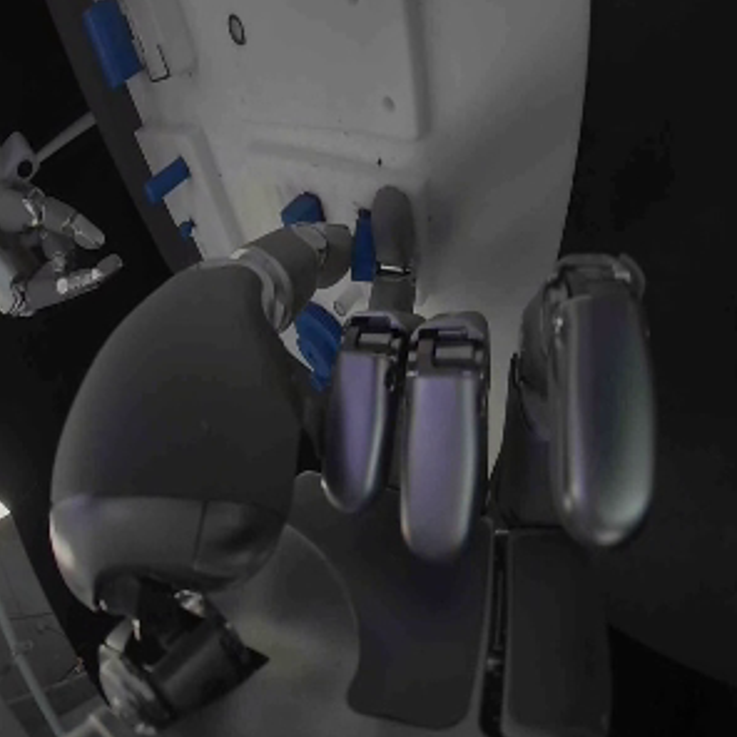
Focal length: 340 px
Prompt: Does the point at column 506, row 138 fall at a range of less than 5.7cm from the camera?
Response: no

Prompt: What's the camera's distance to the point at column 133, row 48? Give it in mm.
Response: 168mm

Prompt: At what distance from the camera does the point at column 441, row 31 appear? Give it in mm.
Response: 79mm

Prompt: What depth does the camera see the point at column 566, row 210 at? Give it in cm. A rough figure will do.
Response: 9cm

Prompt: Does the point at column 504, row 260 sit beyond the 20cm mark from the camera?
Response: no

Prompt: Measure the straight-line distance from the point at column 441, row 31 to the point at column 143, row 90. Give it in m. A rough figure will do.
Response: 0.29m

